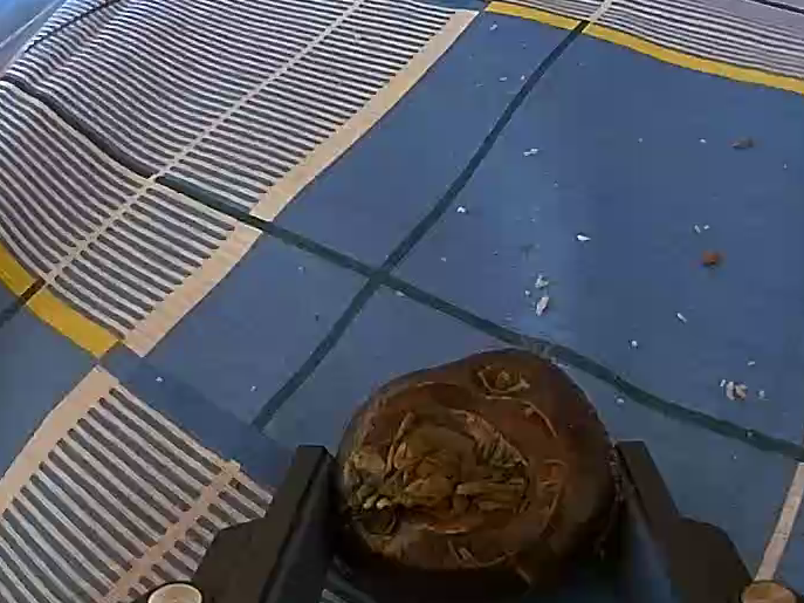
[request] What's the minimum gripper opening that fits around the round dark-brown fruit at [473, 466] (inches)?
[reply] approx. 1.6 inches
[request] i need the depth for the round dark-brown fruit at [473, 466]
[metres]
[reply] approx. 0.099 metres
